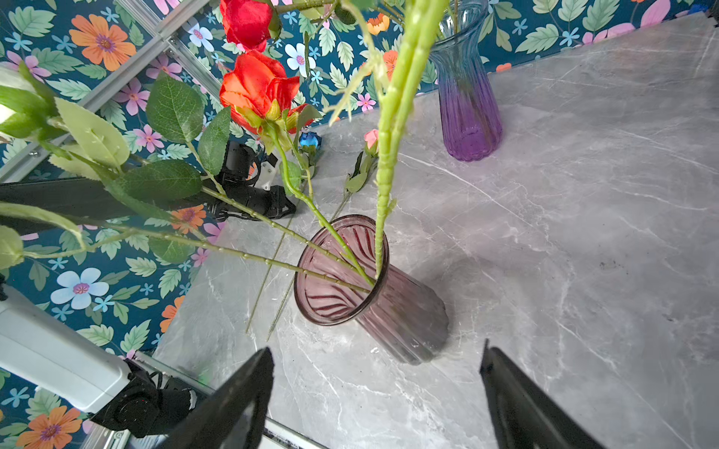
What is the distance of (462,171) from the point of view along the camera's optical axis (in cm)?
48.1

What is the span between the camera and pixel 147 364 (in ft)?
2.045

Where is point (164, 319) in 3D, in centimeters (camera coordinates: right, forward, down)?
(-61.3, 72.5, 28.0)

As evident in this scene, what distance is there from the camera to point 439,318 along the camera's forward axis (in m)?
0.320

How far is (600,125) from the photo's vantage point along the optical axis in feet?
1.327

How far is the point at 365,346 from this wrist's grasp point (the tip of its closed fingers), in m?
0.333

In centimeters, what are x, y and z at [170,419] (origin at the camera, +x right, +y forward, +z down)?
(-35.4, 42.9, 32.6)

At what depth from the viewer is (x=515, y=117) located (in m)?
0.491

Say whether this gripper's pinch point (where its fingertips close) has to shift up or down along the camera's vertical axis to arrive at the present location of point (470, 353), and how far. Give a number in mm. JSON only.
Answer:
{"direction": "down", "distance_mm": 117}

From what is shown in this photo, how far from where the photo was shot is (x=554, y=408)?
6.2 centimetres

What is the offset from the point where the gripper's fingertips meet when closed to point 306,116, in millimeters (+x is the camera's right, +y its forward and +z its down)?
(-66, 145, -140)

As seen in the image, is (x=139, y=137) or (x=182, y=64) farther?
(x=182, y=64)

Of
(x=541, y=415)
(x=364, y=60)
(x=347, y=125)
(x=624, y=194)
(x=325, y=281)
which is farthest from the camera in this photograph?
(x=347, y=125)

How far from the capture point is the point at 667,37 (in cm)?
43.0

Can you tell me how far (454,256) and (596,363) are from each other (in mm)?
195

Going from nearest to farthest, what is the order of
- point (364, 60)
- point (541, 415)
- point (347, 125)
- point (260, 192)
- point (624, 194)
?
point (541, 415) < point (624, 194) < point (260, 192) < point (364, 60) < point (347, 125)

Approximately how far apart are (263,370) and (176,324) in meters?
0.766

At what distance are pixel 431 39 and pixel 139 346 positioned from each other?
96.7 cm

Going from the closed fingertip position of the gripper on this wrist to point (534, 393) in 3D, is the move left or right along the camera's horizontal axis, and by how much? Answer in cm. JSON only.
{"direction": "right", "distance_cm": 4.3}

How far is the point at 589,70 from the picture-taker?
46.8 cm

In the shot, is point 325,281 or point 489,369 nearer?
point 489,369

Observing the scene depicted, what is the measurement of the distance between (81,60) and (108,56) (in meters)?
0.056

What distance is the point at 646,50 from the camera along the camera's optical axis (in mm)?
437

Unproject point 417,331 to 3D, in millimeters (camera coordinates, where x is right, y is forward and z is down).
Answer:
(46, 282, 121)

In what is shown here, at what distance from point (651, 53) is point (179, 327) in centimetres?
112.9

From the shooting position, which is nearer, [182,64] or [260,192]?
[260,192]

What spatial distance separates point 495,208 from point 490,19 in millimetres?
401
